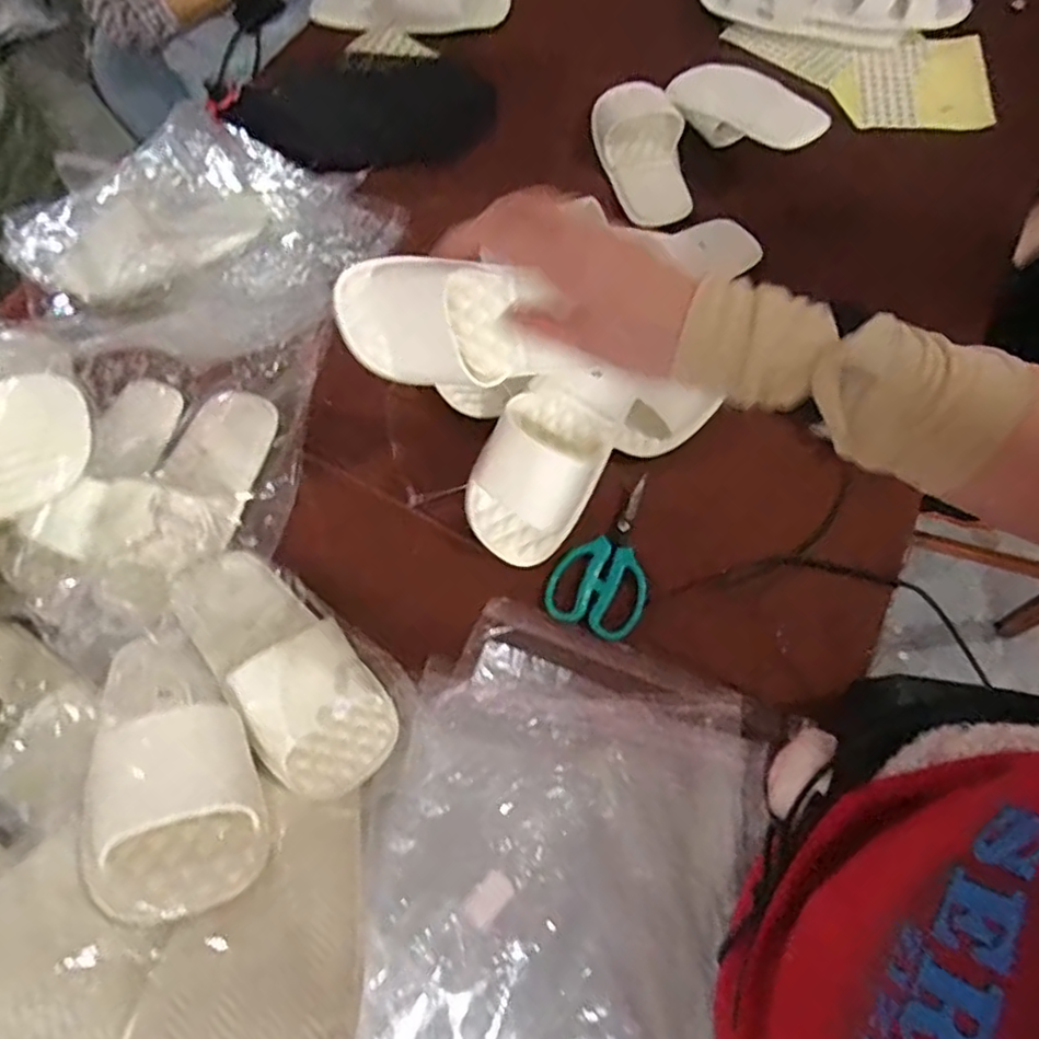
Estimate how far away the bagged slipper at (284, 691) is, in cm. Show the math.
Edge pixels: (216, 556), (360, 788)
Real size across the view ≈ 21.8 cm
Size in pixels = sqrt((360 - 216)^2 + (788 - 556)^2) = 273 px
Focal length ≈ 710 px
Depth = focal length * real size / size in pixels = 710 * 21.8 / 273 = 56.7 cm
